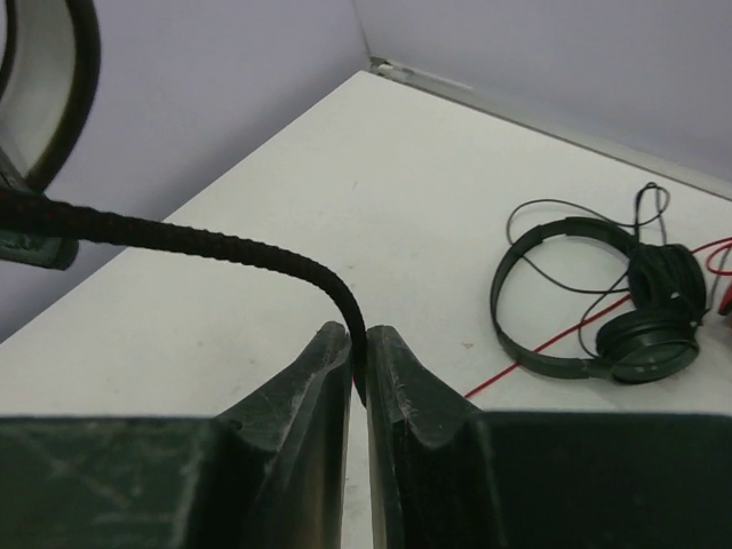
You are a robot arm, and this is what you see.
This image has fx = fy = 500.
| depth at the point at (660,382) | 39.3 centimetres |
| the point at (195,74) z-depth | 65.5 centimetres |
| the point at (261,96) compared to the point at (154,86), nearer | The point at (154,86) |
